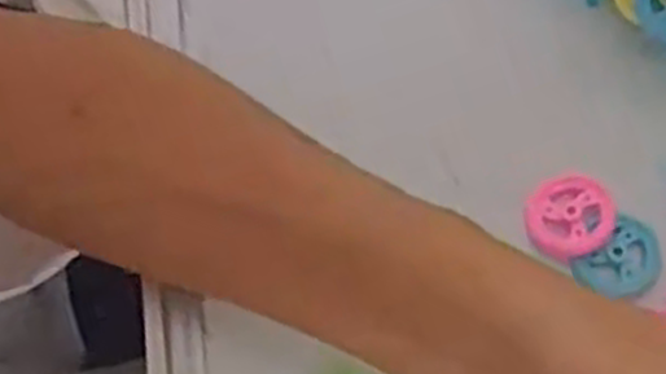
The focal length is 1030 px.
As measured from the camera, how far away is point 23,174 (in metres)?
0.306

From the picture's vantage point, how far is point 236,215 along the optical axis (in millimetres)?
279

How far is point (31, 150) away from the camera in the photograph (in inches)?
11.98

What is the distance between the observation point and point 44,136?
30.3 cm

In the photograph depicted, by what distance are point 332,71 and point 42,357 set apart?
0.723 feet

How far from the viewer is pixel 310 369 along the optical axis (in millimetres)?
329

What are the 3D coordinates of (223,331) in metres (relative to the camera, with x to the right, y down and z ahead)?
(-0.034, 0.047, 0.339)

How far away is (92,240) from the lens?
31.8cm

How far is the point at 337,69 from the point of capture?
404mm

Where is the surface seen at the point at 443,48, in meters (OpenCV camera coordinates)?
(0.043, -0.054, 0.399)

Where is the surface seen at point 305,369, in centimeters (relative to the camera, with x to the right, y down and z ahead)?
(-0.8, 5.8, 33.0)

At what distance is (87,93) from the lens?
0.303m

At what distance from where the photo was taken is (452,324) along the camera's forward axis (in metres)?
0.241
